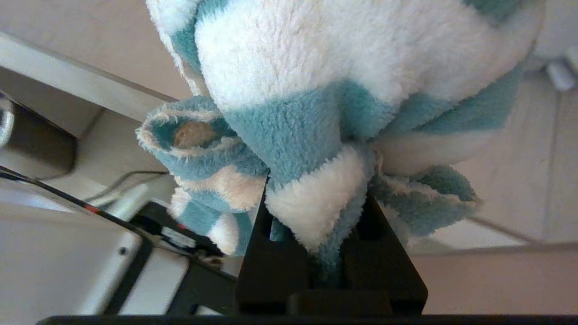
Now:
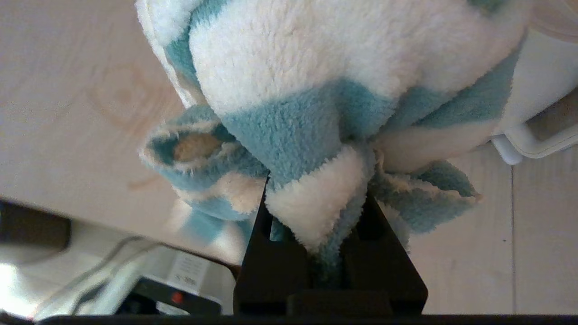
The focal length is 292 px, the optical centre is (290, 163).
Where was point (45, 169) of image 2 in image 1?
[103, 36]
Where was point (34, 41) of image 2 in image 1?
out of view
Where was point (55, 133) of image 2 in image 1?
[115, 5]
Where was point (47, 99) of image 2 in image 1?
out of view
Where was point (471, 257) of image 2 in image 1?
[506, 184]
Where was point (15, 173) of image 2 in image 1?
[72, 35]
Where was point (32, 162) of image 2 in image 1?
[90, 27]
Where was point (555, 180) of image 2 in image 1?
out of view
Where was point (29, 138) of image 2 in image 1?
[88, 5]
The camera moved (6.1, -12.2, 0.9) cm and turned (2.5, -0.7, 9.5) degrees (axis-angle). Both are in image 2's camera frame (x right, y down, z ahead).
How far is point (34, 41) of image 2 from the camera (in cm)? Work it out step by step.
In image 1: out of view, so can't triangulate
Estimated depth ≈ 47.8 cm
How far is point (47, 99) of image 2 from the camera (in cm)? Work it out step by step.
In image 1: out of view, so can't triangulate
Estimated depth ≈ 43.7 cm
